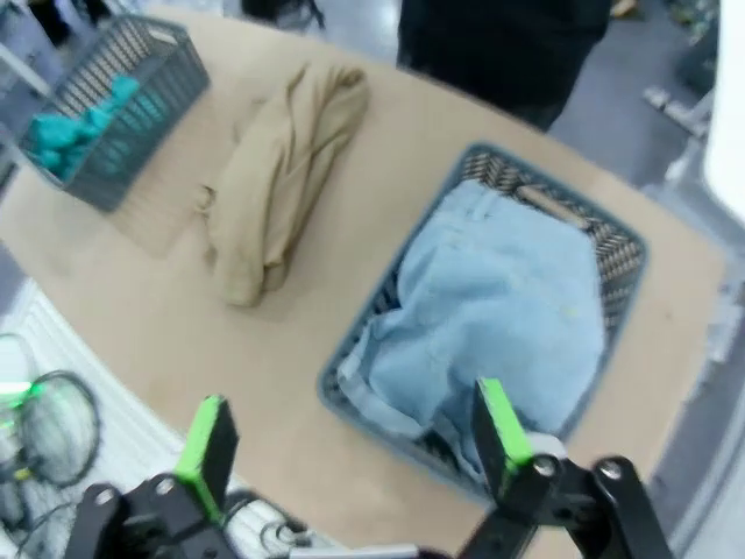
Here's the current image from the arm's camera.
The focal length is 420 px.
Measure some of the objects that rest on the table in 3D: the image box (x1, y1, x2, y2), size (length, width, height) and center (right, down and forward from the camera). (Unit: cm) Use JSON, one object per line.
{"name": "tan cloth garment", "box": [203, 64, 369, 305], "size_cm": [34.8, 15.6, 6.7], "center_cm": [-13.3, -14.4, 52.4]}

